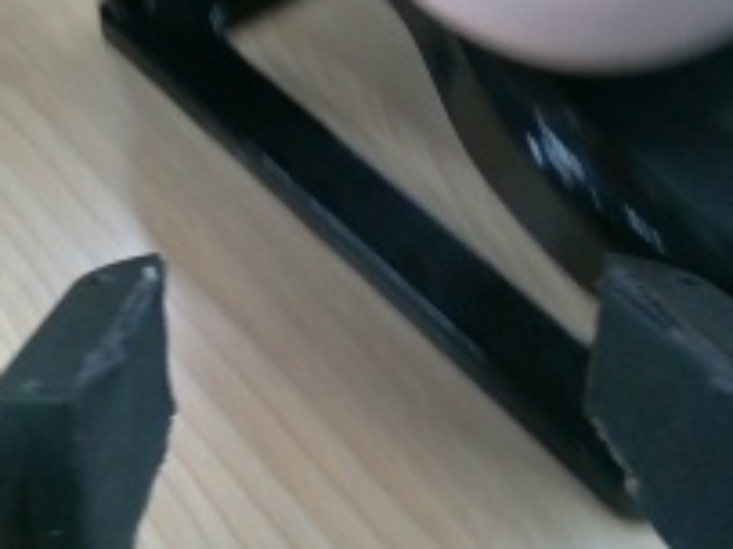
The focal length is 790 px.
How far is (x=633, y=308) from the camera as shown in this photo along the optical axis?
0.298ft

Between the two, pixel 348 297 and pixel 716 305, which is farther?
pixel 348 297

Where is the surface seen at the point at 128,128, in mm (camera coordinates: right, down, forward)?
(-87, -53, 280)

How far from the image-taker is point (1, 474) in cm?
6.7

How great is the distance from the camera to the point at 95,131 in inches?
10.93

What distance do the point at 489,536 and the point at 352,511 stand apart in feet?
0.122

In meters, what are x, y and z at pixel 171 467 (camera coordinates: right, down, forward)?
(-0.054, 0.053, 0.214)

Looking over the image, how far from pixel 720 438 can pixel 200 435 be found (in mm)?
167

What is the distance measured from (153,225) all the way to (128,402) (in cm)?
18.7

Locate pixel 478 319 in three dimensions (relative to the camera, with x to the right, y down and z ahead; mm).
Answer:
(33, 13, 236)

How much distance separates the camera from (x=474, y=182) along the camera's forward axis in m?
0.281

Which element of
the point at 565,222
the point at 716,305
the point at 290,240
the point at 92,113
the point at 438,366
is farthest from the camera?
the point at 92,113

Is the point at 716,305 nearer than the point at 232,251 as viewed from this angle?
Yes

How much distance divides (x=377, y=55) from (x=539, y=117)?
0.171m

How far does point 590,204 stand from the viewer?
146mm

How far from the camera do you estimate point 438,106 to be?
30.0 cm

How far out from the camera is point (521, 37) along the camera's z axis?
145 mm

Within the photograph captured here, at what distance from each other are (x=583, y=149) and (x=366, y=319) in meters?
0.112

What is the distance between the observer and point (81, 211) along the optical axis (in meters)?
0.258

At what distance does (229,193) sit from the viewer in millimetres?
268

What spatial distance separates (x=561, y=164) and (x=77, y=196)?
0.176 meters

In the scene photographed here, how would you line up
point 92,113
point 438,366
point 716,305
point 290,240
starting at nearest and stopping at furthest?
1. point 716,305
2. point 438,366
3. point 290,240
4. point 92,113

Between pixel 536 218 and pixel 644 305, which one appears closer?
pixel 644 305
